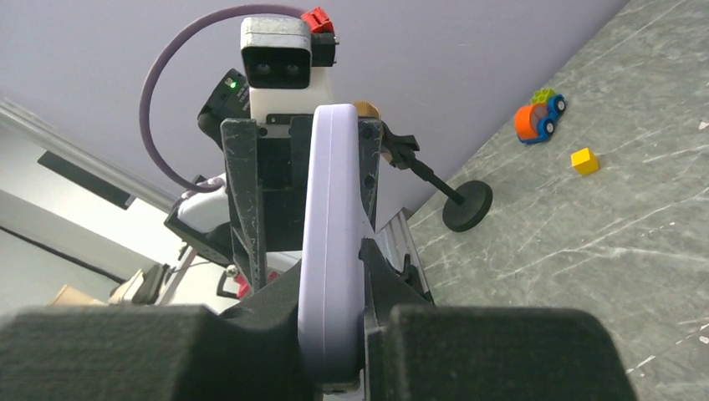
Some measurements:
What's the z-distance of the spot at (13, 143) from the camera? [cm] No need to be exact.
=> The spot at (13, 143) sits about 286 cm away.
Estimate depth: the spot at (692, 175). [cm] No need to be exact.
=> 41 cm, roughly.
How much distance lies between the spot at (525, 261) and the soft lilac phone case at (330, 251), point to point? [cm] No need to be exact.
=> I get 52 cm.
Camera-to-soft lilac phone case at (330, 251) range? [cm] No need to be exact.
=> Estimated at 8 cm.
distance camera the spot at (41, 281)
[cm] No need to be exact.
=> It's 259 cm away.
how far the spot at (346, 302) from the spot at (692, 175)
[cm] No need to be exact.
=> About 51 cm, straight-line.
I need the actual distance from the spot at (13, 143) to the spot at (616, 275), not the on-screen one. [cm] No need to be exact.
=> Best guess: 395 cm.
